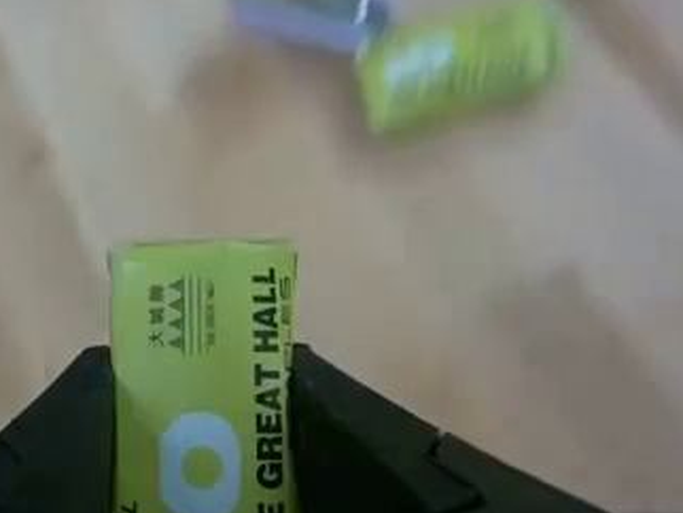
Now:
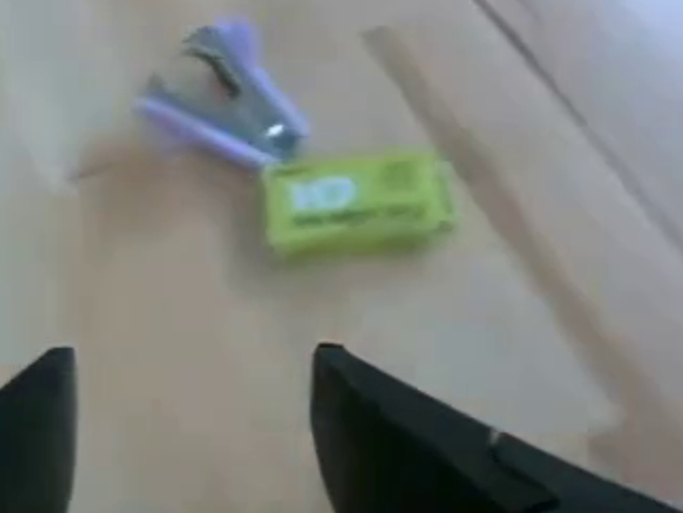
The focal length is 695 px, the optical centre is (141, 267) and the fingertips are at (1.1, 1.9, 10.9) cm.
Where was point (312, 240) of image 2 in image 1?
[415, 112]
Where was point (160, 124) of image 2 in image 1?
[251, 23]
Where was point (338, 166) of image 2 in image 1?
[434, 32]
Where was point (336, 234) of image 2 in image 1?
[438, 101]
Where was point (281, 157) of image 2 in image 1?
[375, 34]
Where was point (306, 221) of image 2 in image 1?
[406, 94]
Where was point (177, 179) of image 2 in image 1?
[276, 73]
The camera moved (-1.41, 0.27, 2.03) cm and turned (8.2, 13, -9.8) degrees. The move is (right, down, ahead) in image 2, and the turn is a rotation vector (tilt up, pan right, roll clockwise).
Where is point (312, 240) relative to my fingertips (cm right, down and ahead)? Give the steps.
In image 1: (415, 112)
Lens distortion: small
With the camera's turn undone = (415, 112) rotated by (-8.2, -13, 9.8) degrees = (255, 252)
Shift in x = 255 − 312 = -57 px
Pixels from centre = 255 − 141 = 114 px
Depth = (focal length × move right − pixels from centre × move ahead) / shift = (695 × (-1.41) − 114 × 2.03) / (-57) = (-979.95 − 231.42) / (-57) = -1211.37 / (-57) = 21.3 cm
Right of the camera = (x − centre x) × depth / focal length = (312 − 141) × 21.3 / 695 = 5.2 cm
Down from the camera = (y − centre y) × depth / focal length = (240 − 267) × 21.3 / 695 = -0.8 cm
Offset = (right, down, depth) − fingertips = (5.2, -0.8, 21.3) − (1.1, 1.9, 10.9) = (4.1, -2.7, 10.4) cm
Between the fingers? no
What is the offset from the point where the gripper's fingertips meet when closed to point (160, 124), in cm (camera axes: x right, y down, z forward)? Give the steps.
In image 1: (251, 23)
Lens distortion: small
With the camera's turn undone = (251, 23) rotated by (-8.2, -13, 9.8) degrees = (121, 141)
Shift in x = 121 − 160 = -39 px
Pixels from centre = 121 − 141 = -20 px
Depth = (focal length × move right − pixels from centre × move ahead) / shift = (695 × (-1.41) − (-20) × 2.03) / (-39) = (-979.95 − (-40.6)) / (-39) = -939.35 / (-39) = 24.1 cm
Right of the camera = (x − centre x) × depth / focal length = (160 − 141) × 24.1 / 695 = 0.7 cm
Down from the camera = (y − centre y) × depth / focal length = (124 − 267) × 24.1 / 695 = -5.0 cm
Offset = (right, down, depth) − fingertips = (0.7, -5.0, 24.1) − (1.1, 1.9, 10.9) = (-0.4, -6.9, 13.2) cm
Between the fingers? no
